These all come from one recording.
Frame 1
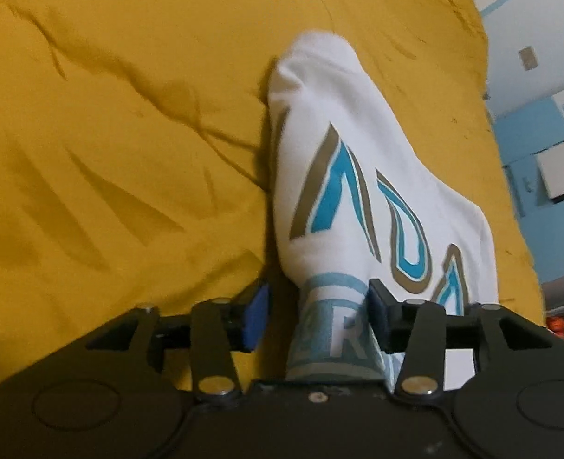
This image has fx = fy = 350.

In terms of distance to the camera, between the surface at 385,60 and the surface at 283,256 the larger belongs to the surface at 385,60.
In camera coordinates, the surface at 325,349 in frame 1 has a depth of 11.8 cm.
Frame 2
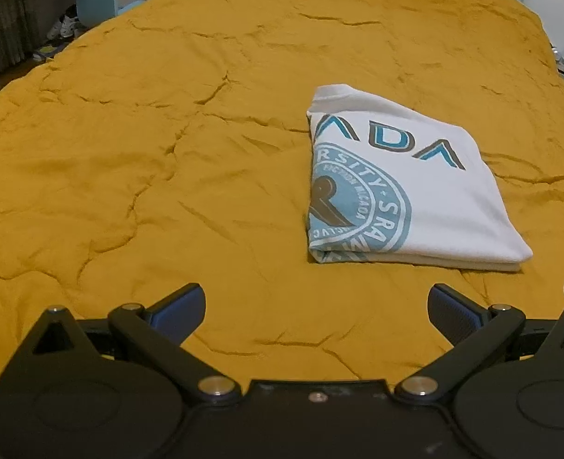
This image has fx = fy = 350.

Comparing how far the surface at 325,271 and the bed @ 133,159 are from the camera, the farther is the bed @ 133,159.
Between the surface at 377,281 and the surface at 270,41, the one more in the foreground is the surface at 377,281.
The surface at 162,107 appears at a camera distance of 47.4 cm.
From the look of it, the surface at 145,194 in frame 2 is 34.7 cm from the camera.
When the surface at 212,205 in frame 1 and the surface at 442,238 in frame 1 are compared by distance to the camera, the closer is the surface at 212,205 in frame 1.
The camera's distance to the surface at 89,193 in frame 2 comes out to 32.9 cm.
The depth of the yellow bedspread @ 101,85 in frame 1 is 12.3 cm.
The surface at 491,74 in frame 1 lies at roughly 161.5 cm from the camera.
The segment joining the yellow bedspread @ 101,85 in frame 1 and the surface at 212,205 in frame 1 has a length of 7.2 cm.
